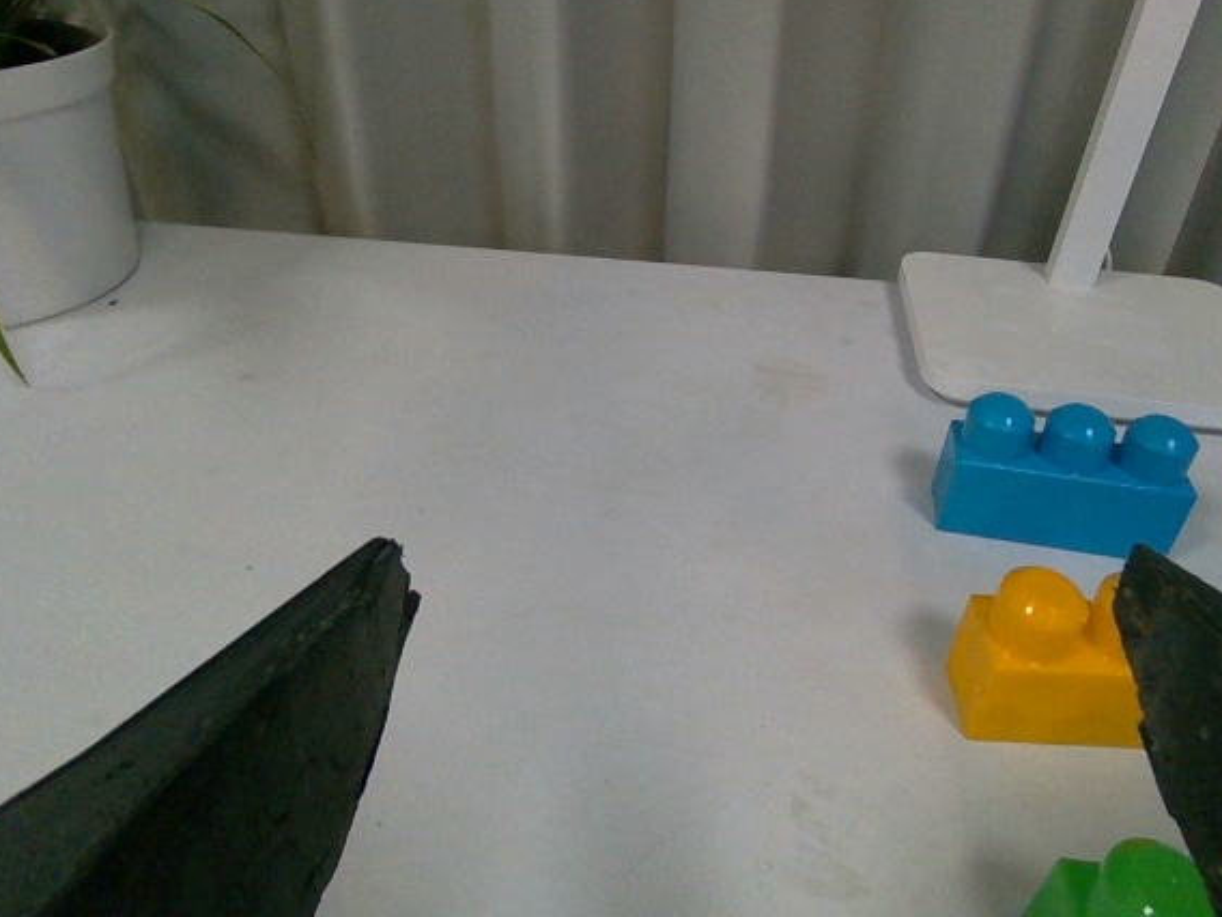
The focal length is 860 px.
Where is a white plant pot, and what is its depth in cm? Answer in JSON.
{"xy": [59, 212], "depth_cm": 46.0}
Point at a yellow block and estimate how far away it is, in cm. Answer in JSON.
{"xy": [1040, 670], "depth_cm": 25.9}
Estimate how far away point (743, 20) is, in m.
0.543
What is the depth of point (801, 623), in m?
0.323
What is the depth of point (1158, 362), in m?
0.474
